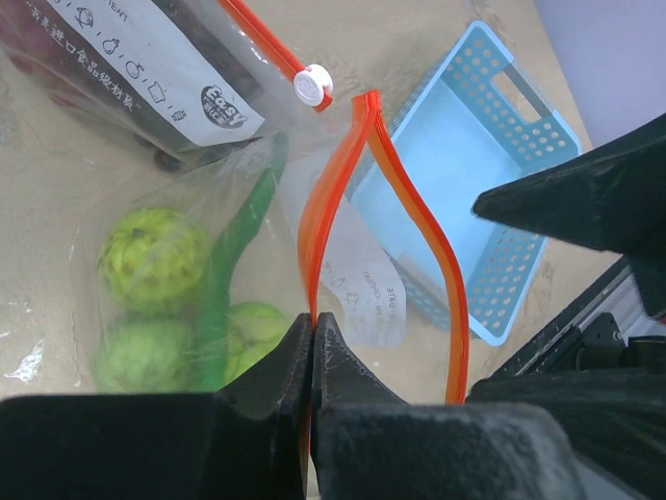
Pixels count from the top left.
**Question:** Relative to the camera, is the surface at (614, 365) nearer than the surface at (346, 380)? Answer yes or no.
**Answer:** no

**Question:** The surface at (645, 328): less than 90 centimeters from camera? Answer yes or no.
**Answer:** yes

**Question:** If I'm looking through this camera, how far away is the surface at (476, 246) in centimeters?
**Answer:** 49.7

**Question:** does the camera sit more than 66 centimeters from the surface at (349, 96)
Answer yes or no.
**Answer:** no

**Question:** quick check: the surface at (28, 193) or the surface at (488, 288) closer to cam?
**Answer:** surface at (28, 193)

